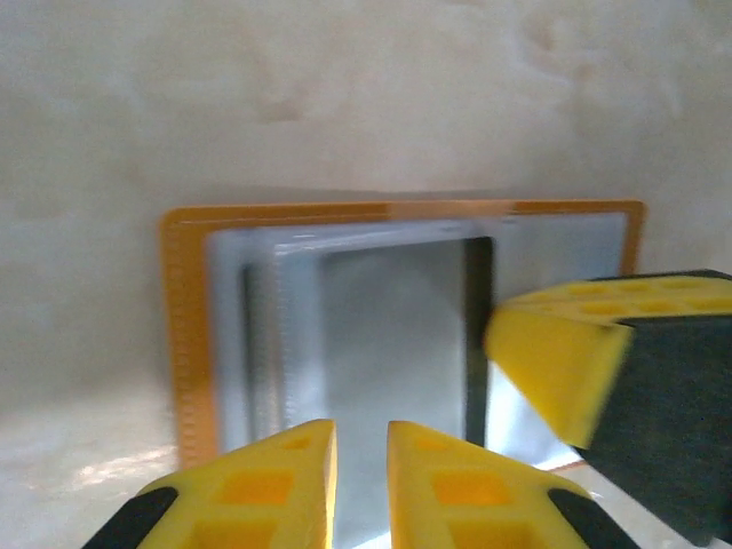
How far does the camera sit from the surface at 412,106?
roughly 123 millimetres

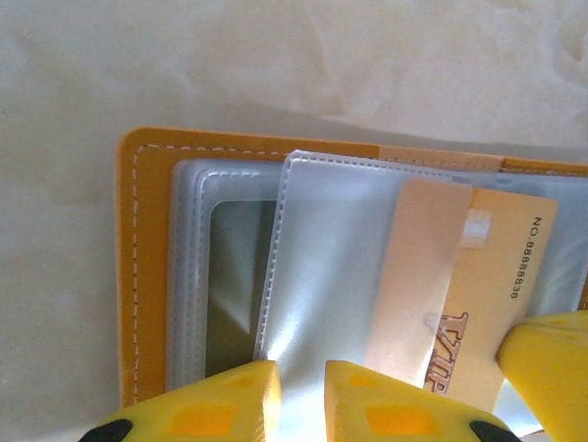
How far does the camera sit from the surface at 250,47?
roughly 84 millimetres

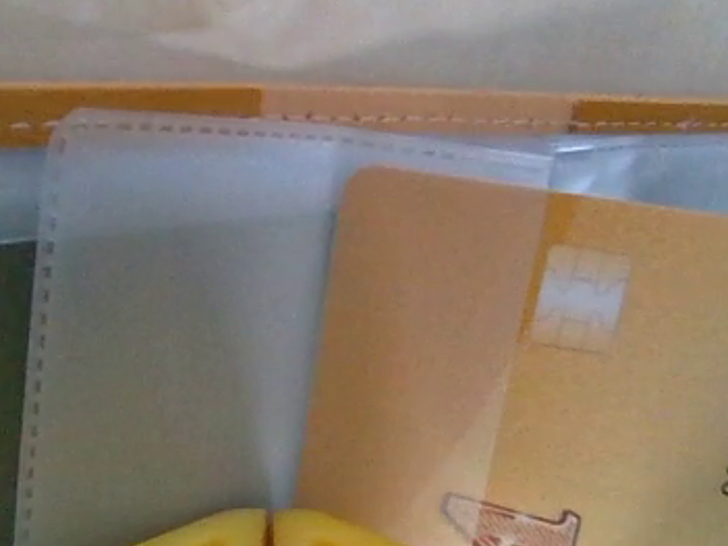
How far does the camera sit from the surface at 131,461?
roughly 82 millimetres

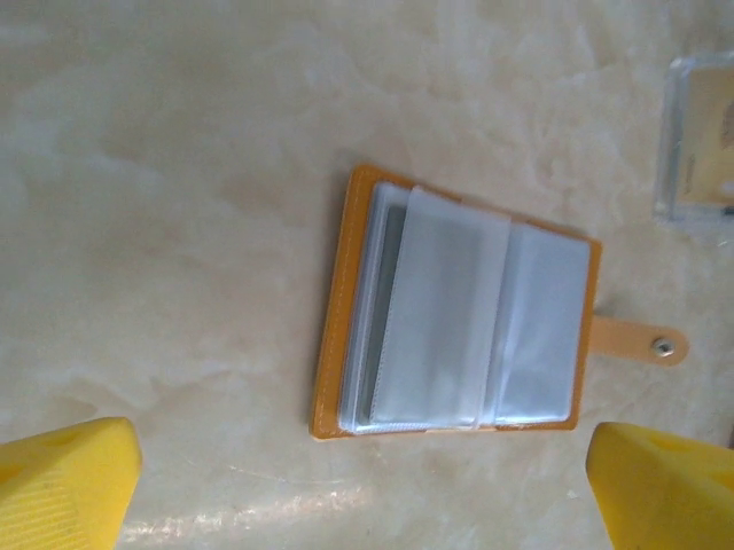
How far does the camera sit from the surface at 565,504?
roughly 255 millimetres

